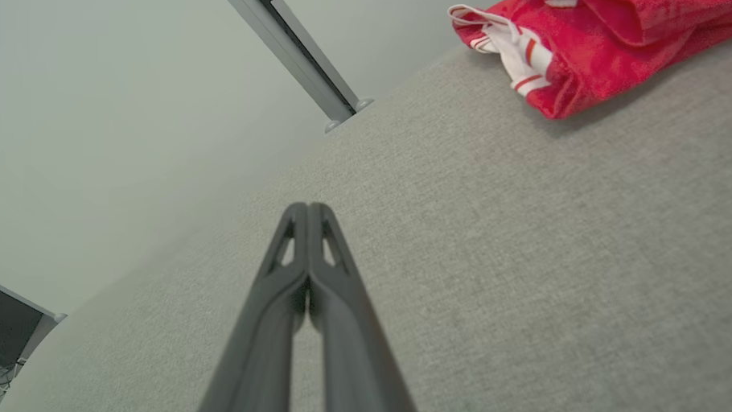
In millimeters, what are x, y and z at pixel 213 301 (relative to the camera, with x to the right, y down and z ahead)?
(-127, 79, 318)

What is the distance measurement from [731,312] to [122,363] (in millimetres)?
413

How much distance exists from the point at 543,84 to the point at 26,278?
1.229 meters

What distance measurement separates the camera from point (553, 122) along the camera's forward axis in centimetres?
24.0

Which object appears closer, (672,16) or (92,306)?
(672,16)

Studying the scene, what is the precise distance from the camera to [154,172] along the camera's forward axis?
0.756 metres

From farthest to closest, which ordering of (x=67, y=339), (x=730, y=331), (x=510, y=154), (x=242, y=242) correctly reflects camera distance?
(x=67, y=339) → (x=242, y=242) → (x=510, y=154) → (x=730, y=331)

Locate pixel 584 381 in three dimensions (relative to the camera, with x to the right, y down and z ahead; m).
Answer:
(0.079, 0.064, 0.156)

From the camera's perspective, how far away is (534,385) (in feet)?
0.535

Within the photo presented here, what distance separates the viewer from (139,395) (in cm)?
29.4

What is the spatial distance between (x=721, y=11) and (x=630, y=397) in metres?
0.179

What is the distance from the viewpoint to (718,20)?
207 millimetres

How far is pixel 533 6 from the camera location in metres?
0.289

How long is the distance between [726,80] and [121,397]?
0.445 meters

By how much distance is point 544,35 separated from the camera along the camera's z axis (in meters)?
0.252

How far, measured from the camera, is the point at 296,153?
0.754 metres

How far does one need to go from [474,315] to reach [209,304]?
222 millimetres

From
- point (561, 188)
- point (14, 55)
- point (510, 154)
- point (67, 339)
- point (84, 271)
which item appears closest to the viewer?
point (561, 188)

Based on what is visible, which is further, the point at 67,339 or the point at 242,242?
the point at 67,339

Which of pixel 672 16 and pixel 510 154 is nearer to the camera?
pixel 672 16

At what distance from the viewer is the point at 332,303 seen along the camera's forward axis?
0.071m

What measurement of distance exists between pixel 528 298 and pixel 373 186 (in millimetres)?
143

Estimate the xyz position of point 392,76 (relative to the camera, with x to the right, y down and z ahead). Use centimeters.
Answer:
(4.3, -22.5, 68.3)
